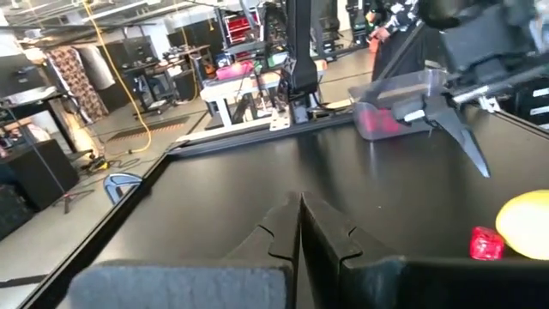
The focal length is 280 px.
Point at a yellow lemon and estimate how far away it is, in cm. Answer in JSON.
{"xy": [523, 215], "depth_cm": 24.5}
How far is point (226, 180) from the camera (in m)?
0.545
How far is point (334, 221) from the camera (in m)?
0.077
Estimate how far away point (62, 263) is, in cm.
40.3
